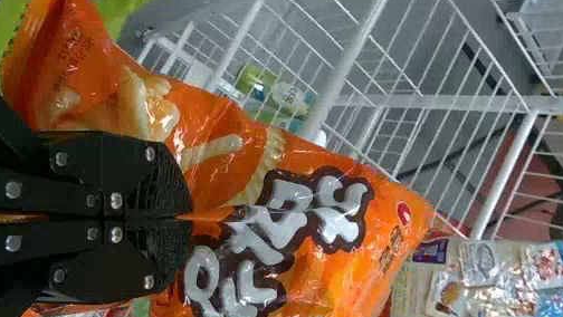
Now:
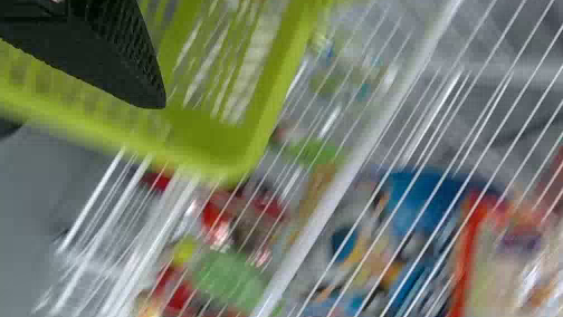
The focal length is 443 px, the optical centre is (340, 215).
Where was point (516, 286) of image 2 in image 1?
[434, 284]
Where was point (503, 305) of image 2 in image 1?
[422, 306]
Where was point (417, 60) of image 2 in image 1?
[327, 98]
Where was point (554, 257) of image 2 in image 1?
[460, 259]
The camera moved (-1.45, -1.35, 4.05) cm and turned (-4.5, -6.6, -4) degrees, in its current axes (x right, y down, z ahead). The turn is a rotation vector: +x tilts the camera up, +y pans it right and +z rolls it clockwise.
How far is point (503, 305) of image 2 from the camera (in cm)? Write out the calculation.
Same point in image 1: (422, 306)
Lens distortion: small
Corrected for the turn = (422, 306) rotated by (4.5, 6.6, 4) degrees = (469, 280)
Parallax in x = 469 - 503 = -34 px
Pixels from centre = 469 - 340 = 129 px
Depth = (focal length * move right - pixels from centre * move ahead) / parallax = (443 * (-1.45) - 129 * 4.05) / (-34) = (-642.35 - 522.45) / (-34) = -1164.8 / (-34) = 34.3 cm
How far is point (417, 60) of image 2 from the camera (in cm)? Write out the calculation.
Same point in image 1: (327, 98)
Lens distortion: small
Corrected for the turn = (327, 98) rotated by (4.5, 6.6, 4) degrees = (388, 60)
Parallax in x = 388 - 417 = -29 px
Pixels from centre = 388 - 340 = 48 px
Depth = (focal length * move right - pixels from centre * move ahead) / parallax = (443 * (-1.45) - 48 * 4.05) / (-29) = (-642.35 - 194.4) / (-29) = -836.75 / (-29) = 28.9 cm
